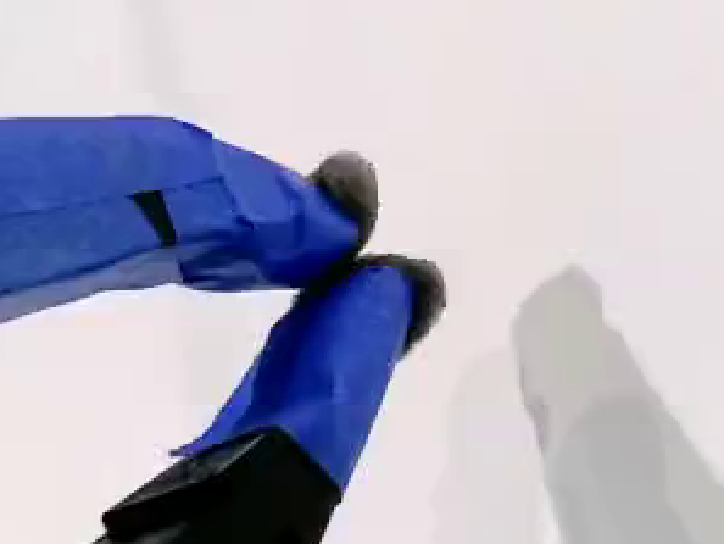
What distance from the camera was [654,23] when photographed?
0.412ft

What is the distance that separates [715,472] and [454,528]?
0.053m

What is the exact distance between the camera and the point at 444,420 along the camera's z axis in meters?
0.165

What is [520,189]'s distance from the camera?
14.9 centimetres

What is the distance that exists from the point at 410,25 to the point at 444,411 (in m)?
0.063

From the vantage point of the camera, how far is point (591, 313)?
0.444 feet

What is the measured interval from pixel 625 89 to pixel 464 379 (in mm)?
51

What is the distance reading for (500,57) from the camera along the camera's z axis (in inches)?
6.11

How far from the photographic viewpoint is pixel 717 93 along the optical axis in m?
0.116

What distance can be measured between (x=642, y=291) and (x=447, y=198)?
4.6cm

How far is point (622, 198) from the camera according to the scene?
0.428 ft

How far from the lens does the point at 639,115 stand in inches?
5.03

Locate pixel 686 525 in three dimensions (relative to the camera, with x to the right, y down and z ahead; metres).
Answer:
(0.036, 0.028, 0.121)

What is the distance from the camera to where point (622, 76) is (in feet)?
0.430

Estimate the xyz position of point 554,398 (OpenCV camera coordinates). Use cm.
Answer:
(2.5, 1.6, 14.2)

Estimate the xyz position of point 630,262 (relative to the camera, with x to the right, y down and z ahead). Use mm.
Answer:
(32, -1, 129)

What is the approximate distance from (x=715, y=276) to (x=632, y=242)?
0.014 m

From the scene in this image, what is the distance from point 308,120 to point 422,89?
4.3 cm
